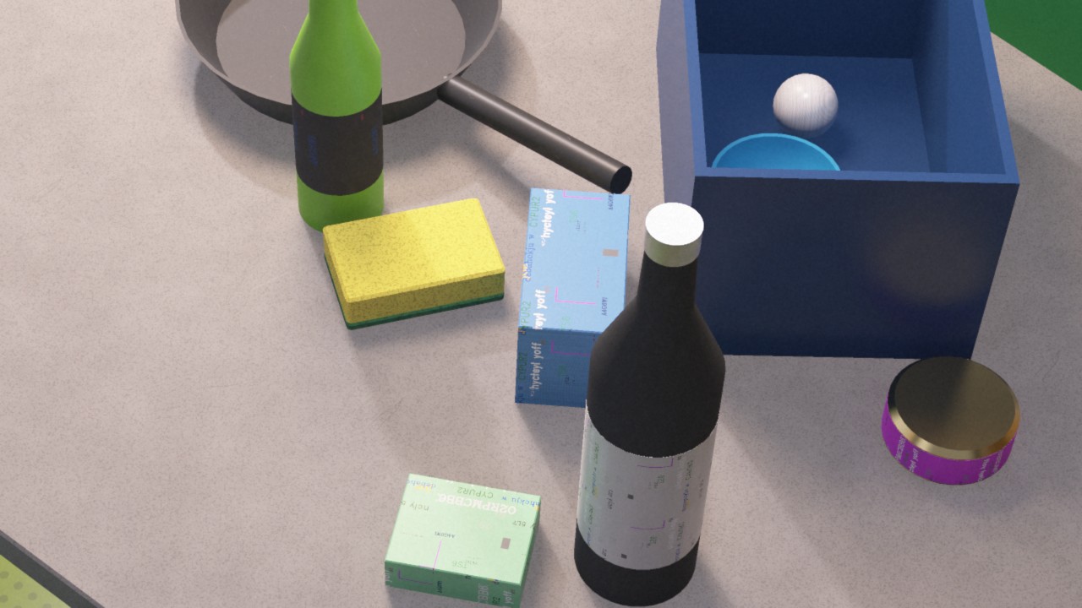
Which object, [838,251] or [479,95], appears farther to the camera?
[479,95]

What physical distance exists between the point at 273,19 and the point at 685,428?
607mm

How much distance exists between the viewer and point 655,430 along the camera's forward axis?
1.262 meters

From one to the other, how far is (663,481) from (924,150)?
1.532ft

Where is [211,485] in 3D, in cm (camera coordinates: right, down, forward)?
(-20.7, 11.4, 144.2)

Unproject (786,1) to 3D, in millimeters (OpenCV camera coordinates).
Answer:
(180, -222, 1680)

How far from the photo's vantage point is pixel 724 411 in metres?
1.497

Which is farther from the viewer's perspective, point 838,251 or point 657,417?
point 838,251

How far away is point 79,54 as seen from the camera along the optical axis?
5.566 ft

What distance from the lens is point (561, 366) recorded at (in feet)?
4.800

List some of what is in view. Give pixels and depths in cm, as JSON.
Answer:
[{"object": "box", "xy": [462, 541], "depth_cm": 138.7}, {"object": "can", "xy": [950, 420], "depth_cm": 145.4}]

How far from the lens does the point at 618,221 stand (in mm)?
1499

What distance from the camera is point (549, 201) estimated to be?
4.949ft

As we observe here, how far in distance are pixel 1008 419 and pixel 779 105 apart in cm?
30.9

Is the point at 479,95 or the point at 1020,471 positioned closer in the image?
the point at 1020,471

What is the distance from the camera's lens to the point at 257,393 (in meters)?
1.492

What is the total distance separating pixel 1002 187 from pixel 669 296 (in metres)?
0.299

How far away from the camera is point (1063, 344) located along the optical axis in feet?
5.072
